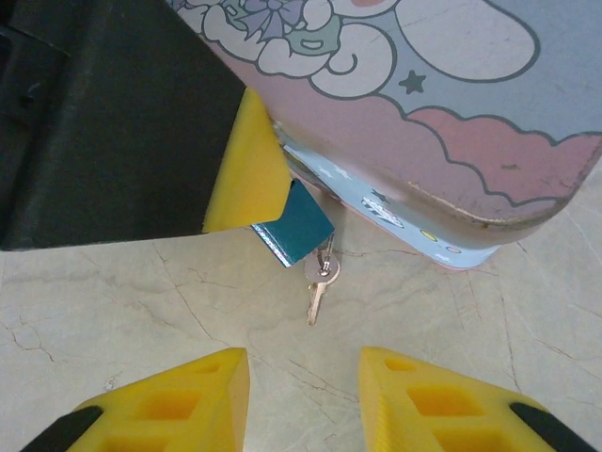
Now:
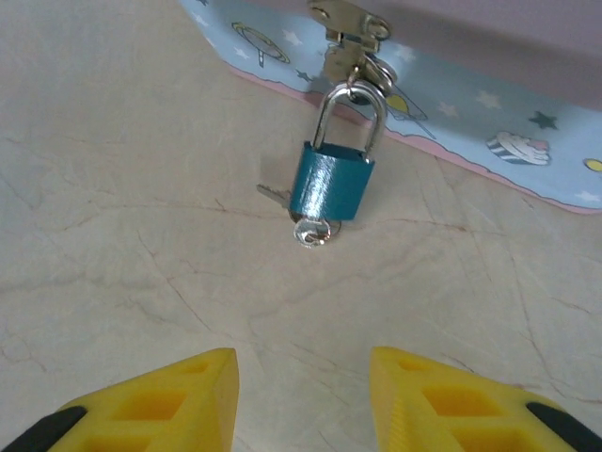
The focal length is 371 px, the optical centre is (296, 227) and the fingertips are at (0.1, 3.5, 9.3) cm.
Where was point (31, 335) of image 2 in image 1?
[42, 325]
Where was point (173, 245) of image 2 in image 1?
[184, 253]
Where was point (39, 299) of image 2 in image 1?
[53, 292]
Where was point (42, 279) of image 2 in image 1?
[58, 273]
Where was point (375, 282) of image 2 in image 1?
[371, 307]
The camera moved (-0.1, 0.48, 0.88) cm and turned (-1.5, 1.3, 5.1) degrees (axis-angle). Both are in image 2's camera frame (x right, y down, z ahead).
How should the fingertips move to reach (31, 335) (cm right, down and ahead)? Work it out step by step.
Same point in image 1: (42, 325)
Lens distortion: small
Without the rotation = (42, 325) rotated by (1.5, -1.3, -5.1) degrees = (41, 339)
Shift in x = 41 - 31 = 10 px
Pixels from centre = 41 - 296 = -255 px
Depth = (focal length · move right - pixels from centre · move ahead) / shift = (371 · (-0.1) - (-255) · 0.88) / 10 = (-37.1 - (-224.4)) / 10 = 187.3 / 10 = 18.7 cm
Right of the camera ≈ -13.5 cm
Down from the camera ≈ 5.5 cm
Offset = (right, down, depth) - fingertips = (-13.5, 5.5, 18.7) - (0.1, 3.5, 9.3) = (-13.6, 2.0, 9.4) cm
Between the fingers? no
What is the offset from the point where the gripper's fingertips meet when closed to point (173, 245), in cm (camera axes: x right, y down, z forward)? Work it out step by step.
Same point in image 1: (184, 253)
Lens distortion: small
Without the rotation = (184, 253) rotated by (1.5, -1.3, -5.1) degrees = (177, 254)
Shift in y = 254 - 245 = 9 px, too small to triangulate
Estimated depth ≈ 16.5 cm
Right of the camera = (x - centre x) · depth / focal length = (173 - 296) · 16.5 / 371 = -5.5 cm
Down from the camera = (y - centre y) · depth / focal length = (245 - 227) · 16.5 / 371 = 0.8 cm
Offset = (right, down, depth) - fingertips = (-5.5, 0.8, 16.5) - (0.1, 3.5, 9.3) = (-5.6, -2.7, 7.2) cm
Between the fingers? no
